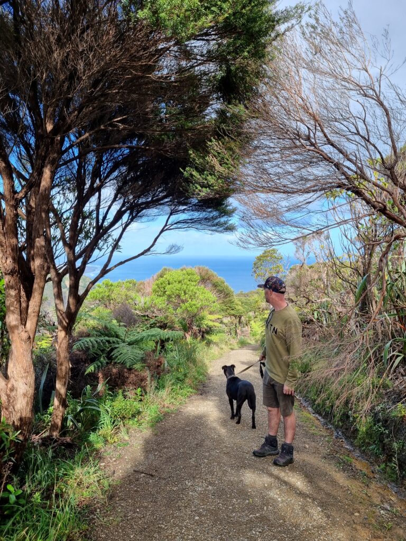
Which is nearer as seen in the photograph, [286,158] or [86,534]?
[86,534]

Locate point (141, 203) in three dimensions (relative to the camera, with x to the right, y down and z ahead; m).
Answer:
(-1.09, -1.20, 6.22)

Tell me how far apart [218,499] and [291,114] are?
470 centimetres

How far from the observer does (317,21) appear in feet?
16.6

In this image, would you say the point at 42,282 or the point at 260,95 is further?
the point at 260,95

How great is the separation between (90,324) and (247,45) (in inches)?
245

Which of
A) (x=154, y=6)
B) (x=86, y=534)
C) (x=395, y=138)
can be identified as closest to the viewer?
(x=86, y=534)

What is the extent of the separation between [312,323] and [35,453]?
22.9ft

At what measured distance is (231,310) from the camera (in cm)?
2194

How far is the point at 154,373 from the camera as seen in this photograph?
21.2 feet

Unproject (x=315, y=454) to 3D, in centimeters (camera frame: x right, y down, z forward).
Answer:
(139, 228, 433)

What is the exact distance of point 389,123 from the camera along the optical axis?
15.4 feet

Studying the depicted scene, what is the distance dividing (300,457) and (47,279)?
404cm

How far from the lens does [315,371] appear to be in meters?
4.11

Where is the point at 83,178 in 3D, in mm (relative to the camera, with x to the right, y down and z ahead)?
(-1802, -1387, 5301)

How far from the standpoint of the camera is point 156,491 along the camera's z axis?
3.52m

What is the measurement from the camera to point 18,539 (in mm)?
2492

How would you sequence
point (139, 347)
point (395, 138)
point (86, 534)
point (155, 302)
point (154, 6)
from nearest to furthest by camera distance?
1. point (86, 534)
2. point (154, 6)
3. point (395, 138)
4. point (139, 347)
5. point (155, 302)

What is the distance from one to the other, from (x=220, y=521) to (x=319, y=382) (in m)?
2.70

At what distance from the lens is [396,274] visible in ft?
17.5

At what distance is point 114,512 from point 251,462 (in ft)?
5.30

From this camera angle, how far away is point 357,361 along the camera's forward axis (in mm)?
4457
